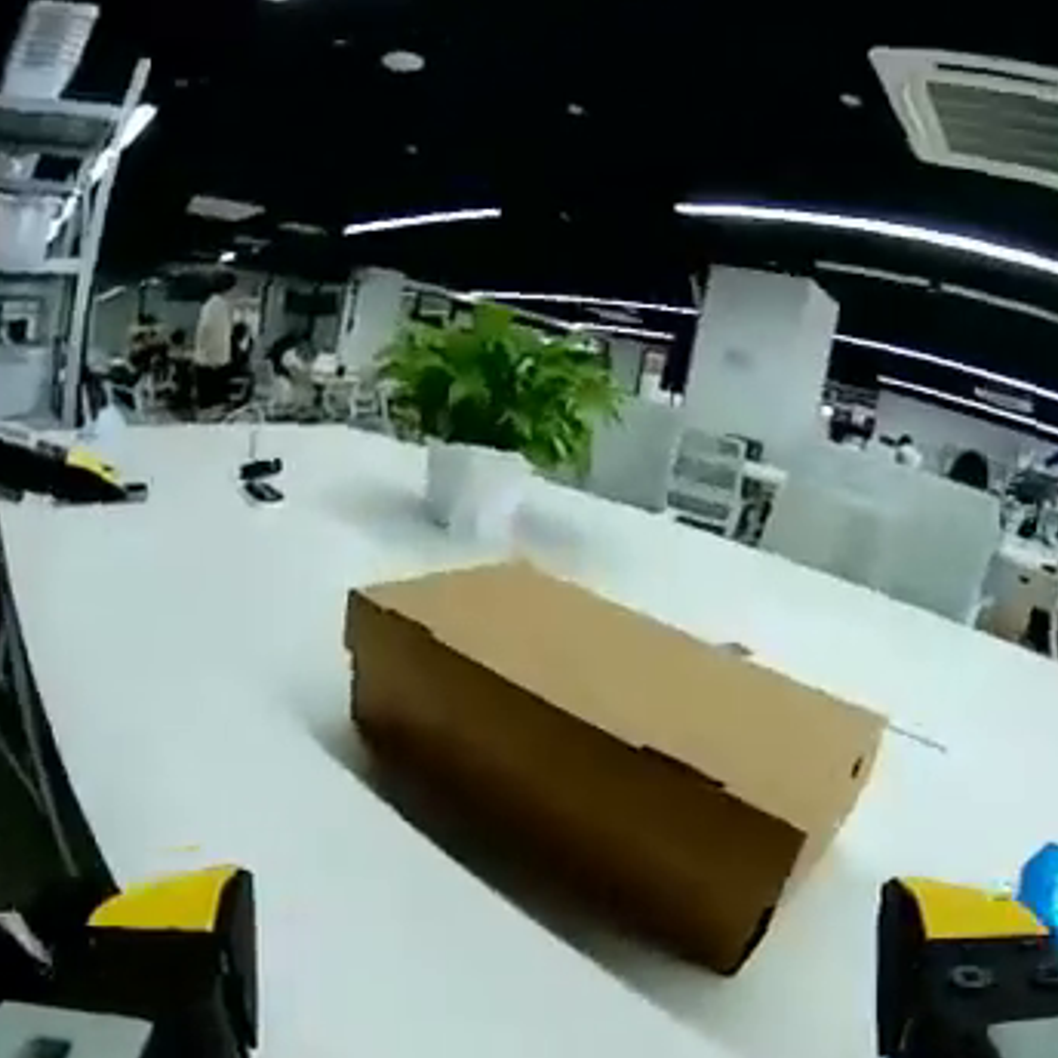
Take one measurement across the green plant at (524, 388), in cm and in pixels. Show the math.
Real size ≈ 34.9 cm
Edge pixels: (390, 352), (616, 413)
Apparent size = √((616 - 390)² + (413 - 352)²) = 234 px
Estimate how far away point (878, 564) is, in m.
1.15
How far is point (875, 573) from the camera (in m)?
1.15
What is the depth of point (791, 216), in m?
3.57
